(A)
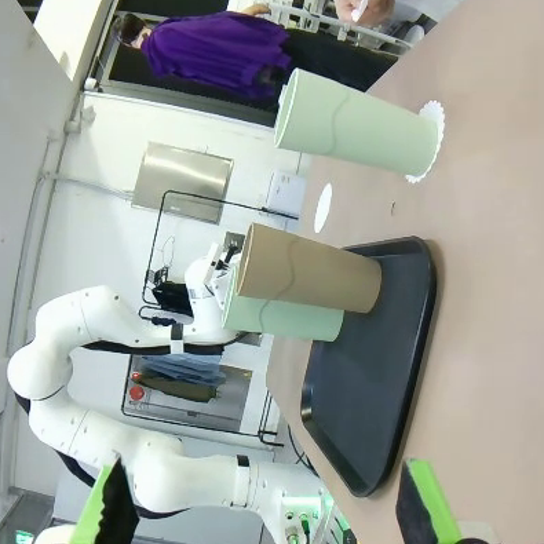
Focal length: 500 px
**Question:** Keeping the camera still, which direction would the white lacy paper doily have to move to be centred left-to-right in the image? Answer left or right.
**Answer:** Left

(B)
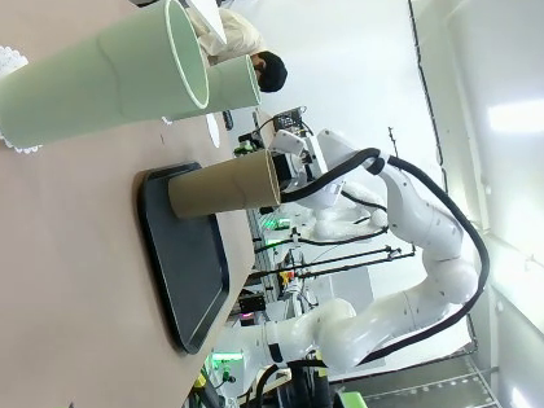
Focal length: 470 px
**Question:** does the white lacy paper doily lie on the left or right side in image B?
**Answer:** Left

